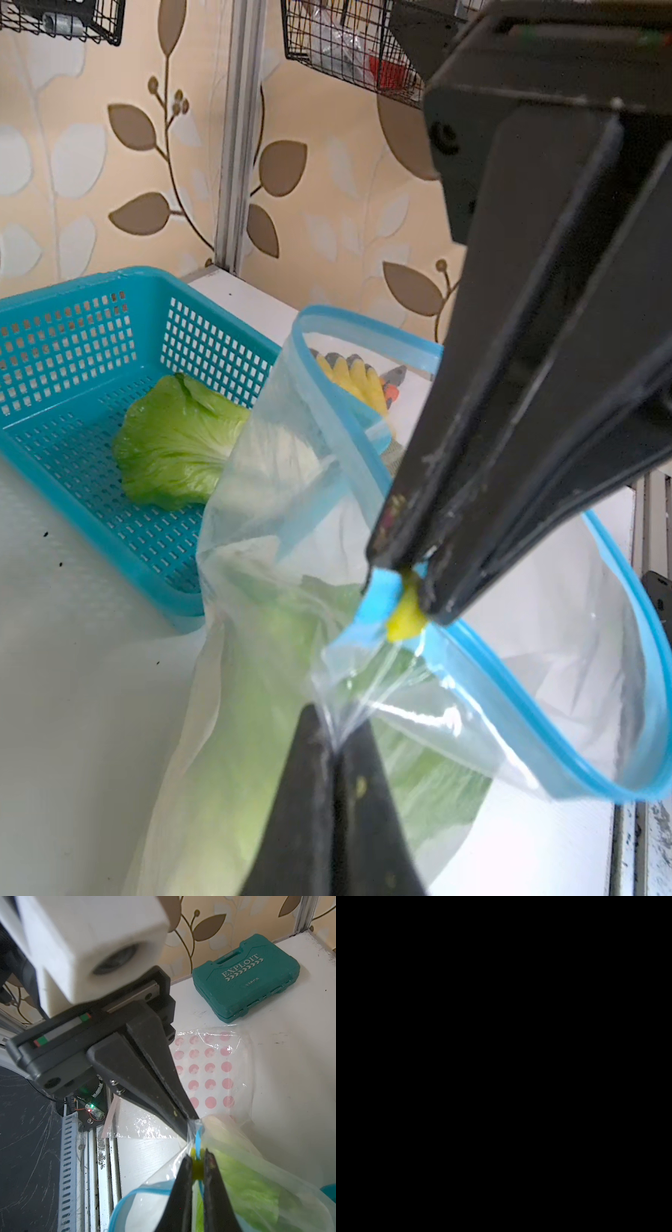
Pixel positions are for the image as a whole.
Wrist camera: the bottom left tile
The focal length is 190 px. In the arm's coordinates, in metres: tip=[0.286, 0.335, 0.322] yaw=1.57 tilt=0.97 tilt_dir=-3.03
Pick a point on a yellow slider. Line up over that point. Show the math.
Yellow slider: at (196, 1167)
Where the gripper would land: (221, 1170)
Offset right in the picture ≈ 0.002 m
Offset up in the picture ≈ 0.000 m
Picture right, in the arm's axes = (cos(yaw), sin(yaw)) = (cos(1.57), sin(1.57)) = (0.001, 1.000)
Picture up, in the arm's axes = (-sin(yaw), cos(yaw)) = (-1.000, 0.001)
Move = offset right × picture right + offset up × picture up = 0.002 × (0.001, 1.000) + 0.000 × (-1.000, 0.001) = (0.000, 0.002) m
Target = tip + move = (0.286, 0.335) + (0.000, 0.002) = (0.286, 0.337) m
Distance to move = √(0.000² + 0.002²) = 0.002 m
Lined up to begin with (within 0.02 m)? 0.002 < 0.02, so yes
